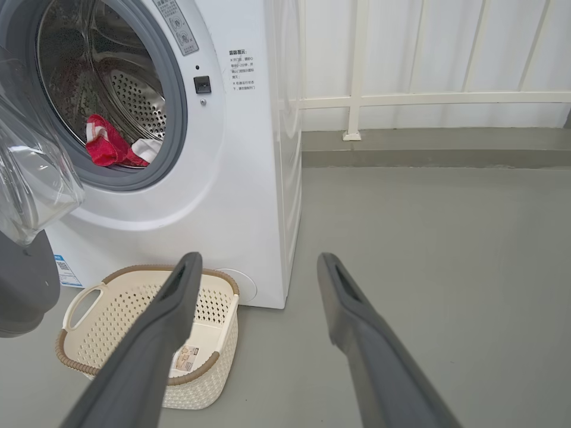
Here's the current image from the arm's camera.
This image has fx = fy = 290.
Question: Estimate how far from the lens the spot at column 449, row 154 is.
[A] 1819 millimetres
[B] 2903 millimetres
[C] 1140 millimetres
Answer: C

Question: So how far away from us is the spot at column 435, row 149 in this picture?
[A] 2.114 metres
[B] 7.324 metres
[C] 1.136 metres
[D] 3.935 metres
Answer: C

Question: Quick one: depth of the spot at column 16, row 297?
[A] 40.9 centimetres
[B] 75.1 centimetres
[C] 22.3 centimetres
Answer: C

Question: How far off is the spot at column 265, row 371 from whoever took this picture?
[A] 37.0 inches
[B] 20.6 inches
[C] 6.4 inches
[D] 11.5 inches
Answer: B

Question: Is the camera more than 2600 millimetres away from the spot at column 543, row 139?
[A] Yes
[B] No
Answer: B

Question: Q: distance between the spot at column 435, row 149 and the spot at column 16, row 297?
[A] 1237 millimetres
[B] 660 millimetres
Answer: A

